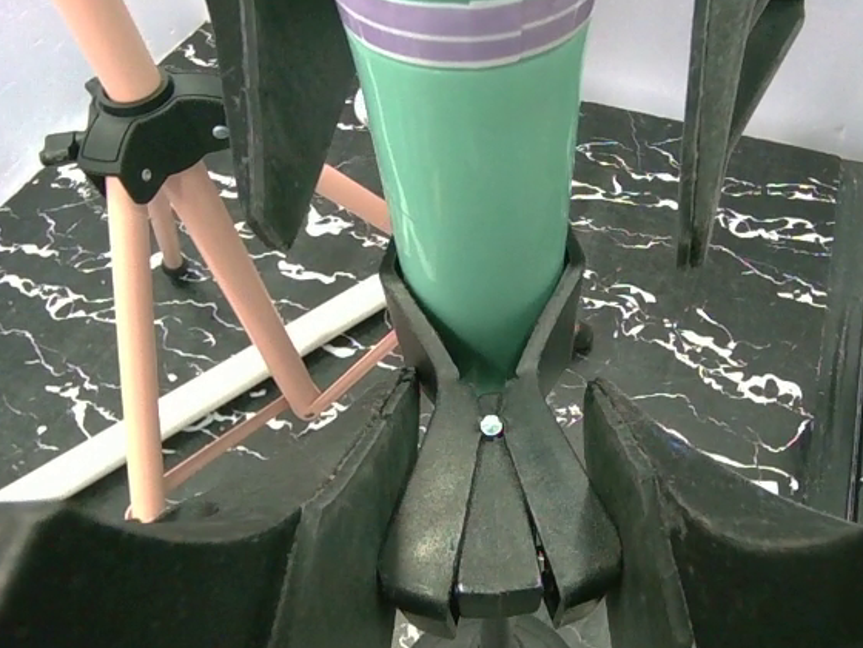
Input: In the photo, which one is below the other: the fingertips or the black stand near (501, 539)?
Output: The black stand near (501, 539).
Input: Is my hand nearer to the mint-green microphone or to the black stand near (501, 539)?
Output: The black stand.
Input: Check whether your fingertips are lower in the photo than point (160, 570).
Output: No.
